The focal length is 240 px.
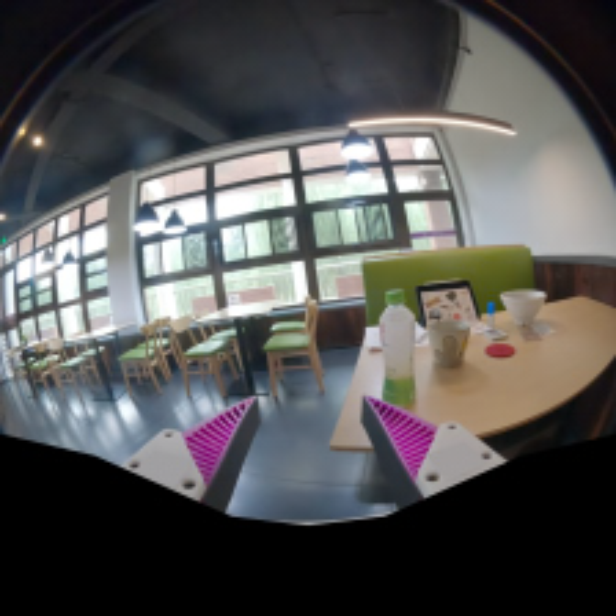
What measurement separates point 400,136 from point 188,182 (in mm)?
3759

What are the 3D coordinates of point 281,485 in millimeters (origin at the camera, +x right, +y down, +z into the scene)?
(-140, 939, 1004)

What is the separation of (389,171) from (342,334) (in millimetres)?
2685

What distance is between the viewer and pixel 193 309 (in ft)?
11.432

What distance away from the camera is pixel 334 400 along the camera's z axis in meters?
1.896

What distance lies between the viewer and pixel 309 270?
3.442 m

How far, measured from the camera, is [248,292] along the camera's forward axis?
3492 mm

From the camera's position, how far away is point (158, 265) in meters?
3.255

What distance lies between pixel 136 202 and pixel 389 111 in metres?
4.489

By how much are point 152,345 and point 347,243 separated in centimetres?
301.0

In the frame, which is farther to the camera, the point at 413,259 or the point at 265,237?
the point at 265,237

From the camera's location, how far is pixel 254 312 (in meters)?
2.126

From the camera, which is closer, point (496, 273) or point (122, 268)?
point (496, 273)

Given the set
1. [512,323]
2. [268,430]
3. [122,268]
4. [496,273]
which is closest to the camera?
[512,323]

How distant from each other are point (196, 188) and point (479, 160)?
428.8 cm

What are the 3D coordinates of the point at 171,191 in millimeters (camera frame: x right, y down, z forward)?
(-2342, -1992, 3281)

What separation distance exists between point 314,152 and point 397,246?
199.2cm

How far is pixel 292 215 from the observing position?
3.380 metres

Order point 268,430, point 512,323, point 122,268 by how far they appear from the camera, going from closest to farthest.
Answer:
point 512,323, point 268,430, point 122,268

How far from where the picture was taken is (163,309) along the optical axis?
11.122 ft

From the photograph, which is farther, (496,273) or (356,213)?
(356,213)

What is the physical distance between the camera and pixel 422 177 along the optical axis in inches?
129.08

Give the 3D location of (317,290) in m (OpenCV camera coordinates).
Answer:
(0.132, -0.248, 3.470)
